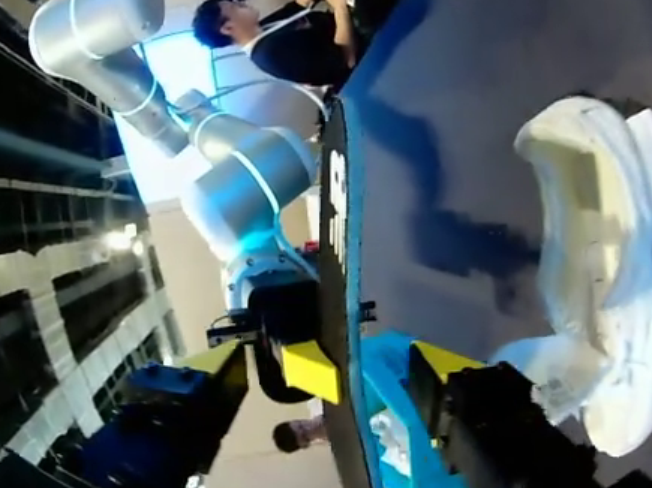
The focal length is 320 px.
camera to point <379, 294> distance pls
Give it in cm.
83.6 centimeters
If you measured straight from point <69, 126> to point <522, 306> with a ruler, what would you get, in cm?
618.3 centimeters
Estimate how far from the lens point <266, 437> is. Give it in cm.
216.7 centimeters
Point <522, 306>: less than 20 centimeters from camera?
No
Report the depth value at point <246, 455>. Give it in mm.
2049 millimeters
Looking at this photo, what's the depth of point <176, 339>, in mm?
6089 millimeters
